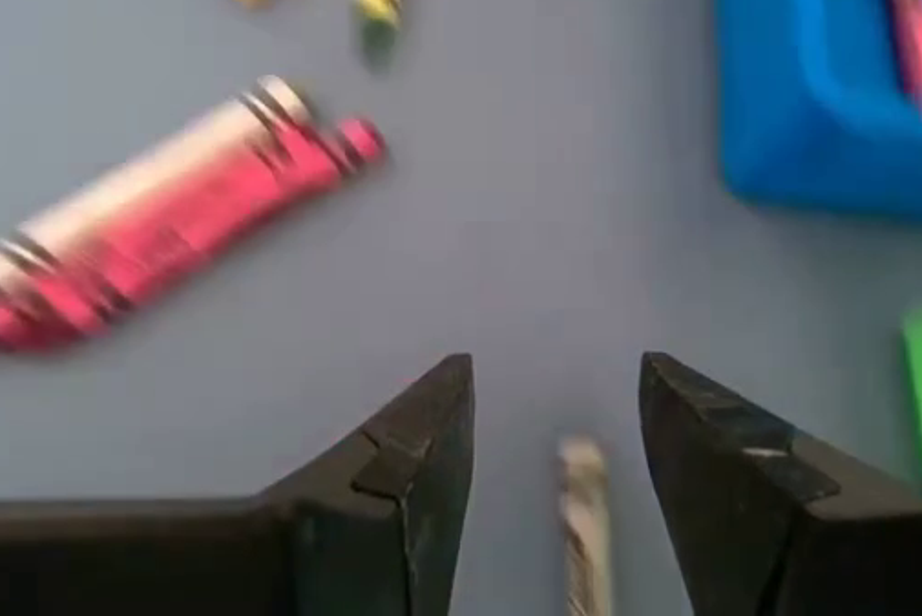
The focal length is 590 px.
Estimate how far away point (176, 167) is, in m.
0.135
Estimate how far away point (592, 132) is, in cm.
15.6
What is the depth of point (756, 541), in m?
0.068
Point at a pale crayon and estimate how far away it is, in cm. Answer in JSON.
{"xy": [583, 516], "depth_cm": 12.8}
